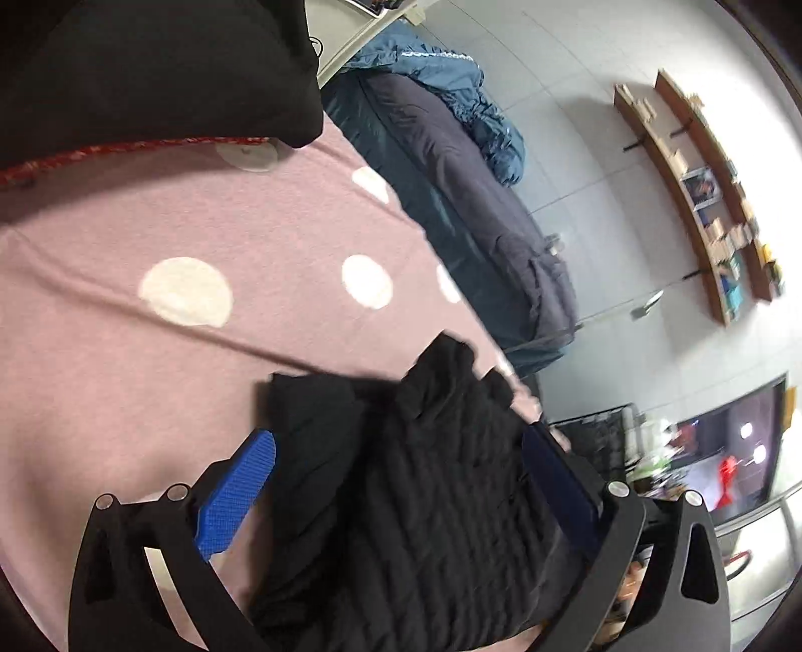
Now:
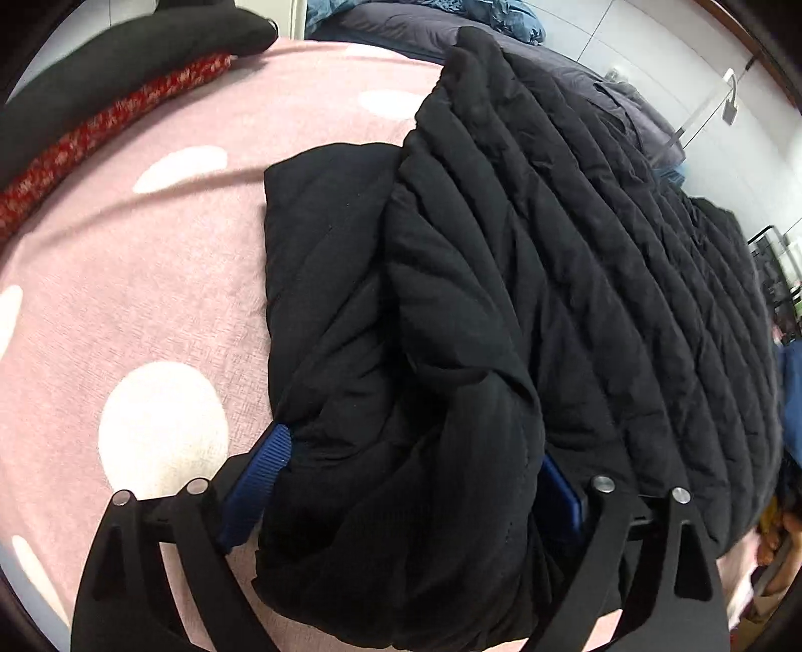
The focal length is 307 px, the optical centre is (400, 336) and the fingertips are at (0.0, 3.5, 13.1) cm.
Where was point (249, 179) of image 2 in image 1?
[248, 351]
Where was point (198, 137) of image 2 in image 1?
[210, 247]
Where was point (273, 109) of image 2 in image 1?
[279, 244]
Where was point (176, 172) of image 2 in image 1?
[186, 292]
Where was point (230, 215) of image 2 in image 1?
[231, 382]
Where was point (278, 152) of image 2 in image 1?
[273, 323]
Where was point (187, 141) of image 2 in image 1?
[199, 245]
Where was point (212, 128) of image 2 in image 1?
[224, 241]
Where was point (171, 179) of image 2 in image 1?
[180, 300]
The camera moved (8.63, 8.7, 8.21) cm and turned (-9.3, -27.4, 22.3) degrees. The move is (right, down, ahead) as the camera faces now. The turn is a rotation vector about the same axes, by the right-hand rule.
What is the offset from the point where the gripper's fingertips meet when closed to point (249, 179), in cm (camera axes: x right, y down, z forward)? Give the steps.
In image 1: (248, 351)
Lens distortion: too large to triangulate
Depth by eye: about 14.9 cm
Right of the camera: about -9.0 cm
Down from the camera: about -9.4 cm
Offset = (right, down, depth) - fingertips = (-9.0, -9.4, 14.9) - (0.0, 3.5, 13.1) = (-9.0, -12.9, 1.8) cm
Would closing now pinch that exact spot? no
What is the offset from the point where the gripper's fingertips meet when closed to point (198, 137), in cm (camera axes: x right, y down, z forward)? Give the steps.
In image 1: (210, 247)
Lens distortion: too large to triangulate
Depth by eye: about 15.6 cm
Right of the camera: about -15.2 cm
Down from the camera: about -15.0 cm
Offset = (right, down, depth) - fingertips = (-15.2, -15.0, 15.6) - (0.0, 3.5, 13.1) = (-15.2, -18.5, 2.5) cm
Would closing now pinch that exact spot? no
